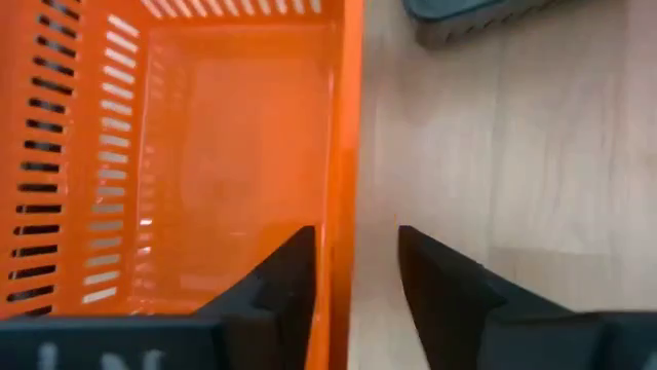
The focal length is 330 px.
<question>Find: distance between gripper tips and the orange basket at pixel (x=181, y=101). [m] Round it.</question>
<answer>0.10</answer>
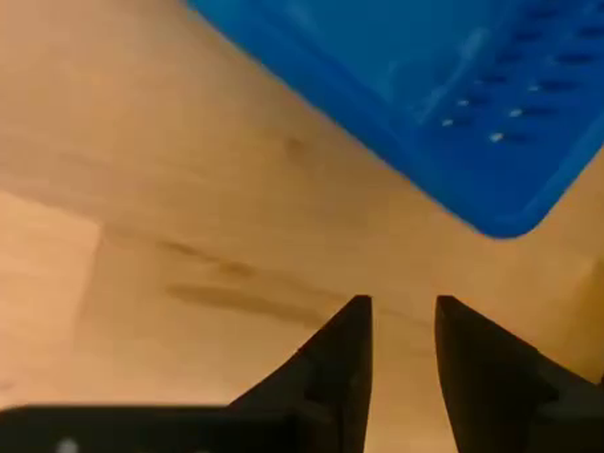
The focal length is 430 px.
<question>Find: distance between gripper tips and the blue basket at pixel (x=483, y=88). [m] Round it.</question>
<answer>0.08</answer>
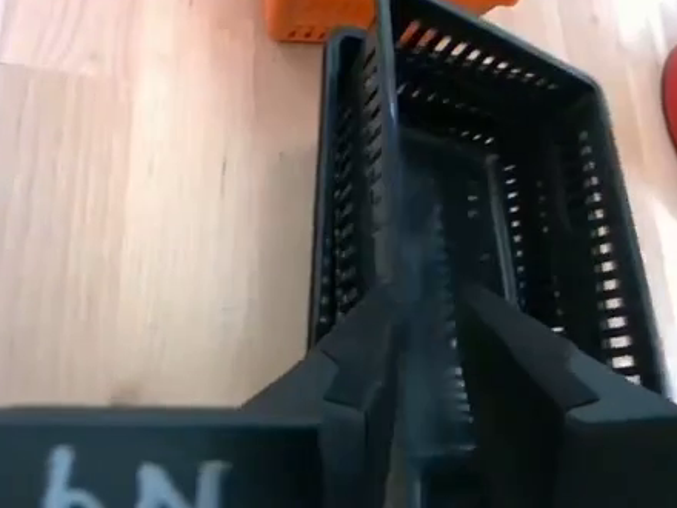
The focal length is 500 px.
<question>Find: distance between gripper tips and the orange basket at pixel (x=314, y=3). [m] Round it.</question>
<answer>0.15</answer>
